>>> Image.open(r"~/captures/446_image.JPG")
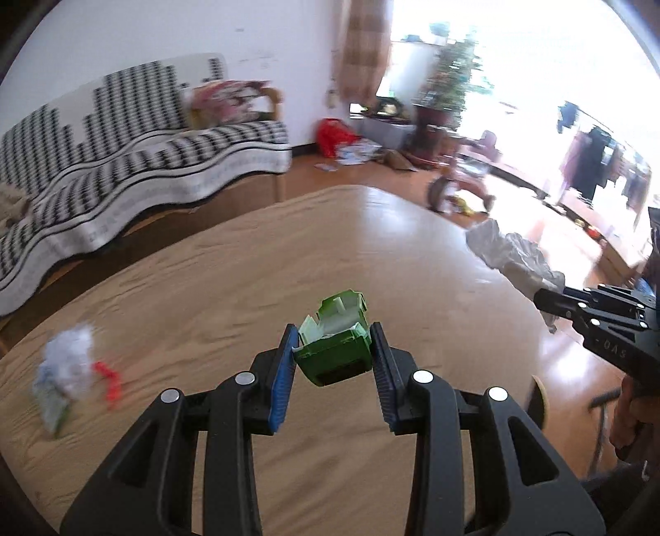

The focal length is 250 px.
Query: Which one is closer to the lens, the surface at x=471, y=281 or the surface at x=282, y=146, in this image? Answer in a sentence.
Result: The nearer to the camera, of the surface at x=471, y=281 and the surface at x=282, y=146, is the surface at x=471, y=281.
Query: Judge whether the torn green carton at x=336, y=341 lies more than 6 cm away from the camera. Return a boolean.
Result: True
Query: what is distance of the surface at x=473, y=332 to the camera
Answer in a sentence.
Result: Measured from the camera, the surface at x=473, y=332 is 29 cm away.
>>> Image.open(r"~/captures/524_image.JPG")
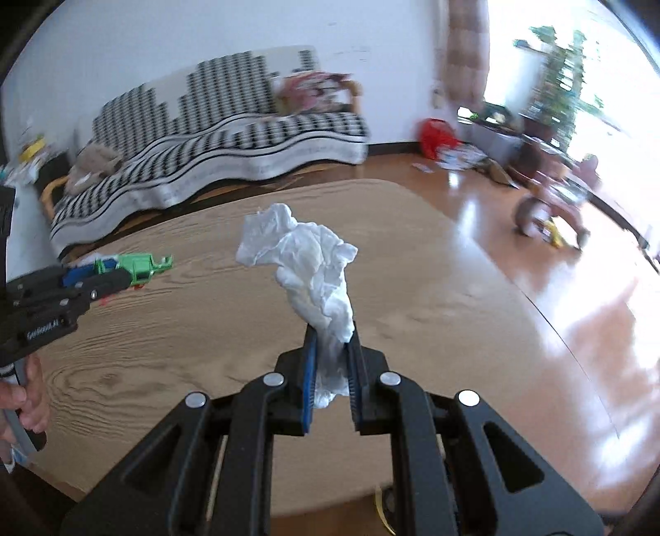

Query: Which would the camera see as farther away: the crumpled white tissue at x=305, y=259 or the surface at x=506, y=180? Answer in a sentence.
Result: Comparing the crumpled white tissue at x=305, y=259 with the surface at x=506, y=180, the object at greater depth is the surface at x=506, y=180.
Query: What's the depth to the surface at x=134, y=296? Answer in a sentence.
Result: From where the picture was taken, the surface at x=134, y=296 is about 32 cm away.
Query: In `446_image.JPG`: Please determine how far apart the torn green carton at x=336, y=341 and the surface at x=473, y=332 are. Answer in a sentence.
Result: The torn green carton at x=336, y=341 and the surface at x=473, y=332 are 28 cm apart.
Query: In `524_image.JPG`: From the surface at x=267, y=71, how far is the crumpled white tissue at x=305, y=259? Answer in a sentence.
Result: The distance of the surface at x=267, y=71 from the crumpled white tissue at x=305, y=259 is about 154 cm.
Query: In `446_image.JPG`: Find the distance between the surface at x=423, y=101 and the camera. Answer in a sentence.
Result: The depth at the surface at x=423, y=101 is 186 cm.
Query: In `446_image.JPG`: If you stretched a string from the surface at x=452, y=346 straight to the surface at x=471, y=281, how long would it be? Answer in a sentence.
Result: A straight line from the surface at x=452, y=346 to the surface at x=471, y=281 would be 14 cm long.
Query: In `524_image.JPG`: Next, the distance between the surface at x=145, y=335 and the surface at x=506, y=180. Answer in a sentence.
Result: In the real scene, the surface at x=145, y=335 and the surface at x=506, y=180 are separated by 218 cm, point to point.
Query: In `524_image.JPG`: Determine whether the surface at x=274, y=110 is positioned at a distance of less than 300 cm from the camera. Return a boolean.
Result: True
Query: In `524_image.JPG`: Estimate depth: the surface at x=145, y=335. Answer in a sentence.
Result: Measured from the camera, the surface at x=145, y=335 is 27 cm away.
